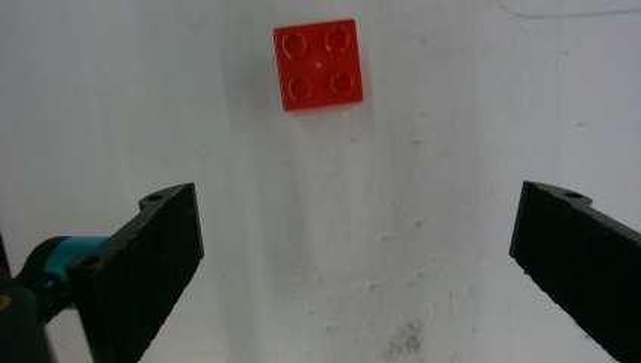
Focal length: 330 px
Where along the depth axis is the spot at pixel (431, 155), counting from the camera? In centimeters, please.
Its depth is about 15.9 centimeters.
I want to know how far the spot at pixel (141, 153) is from the camera. In centimeters, please.
15.5 centimeters or so.
Give the 3D distance separating the red brick at (318, 65) and the spot at pixel (433, 115). In centimeters, please.
Approximately 6.6 centimeters.
Please compare the spot at pixel (339, 289) and the red brick at (318, 65) and say which is nearer to the camera.
The red brick at (318, 65) is in front.
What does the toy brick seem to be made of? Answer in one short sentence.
It seems to be made of hard, shiny plastic.
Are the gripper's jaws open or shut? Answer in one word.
Open
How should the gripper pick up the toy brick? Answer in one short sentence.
Close the jaws on two opposite flat sides of the brick and lift it straight up.
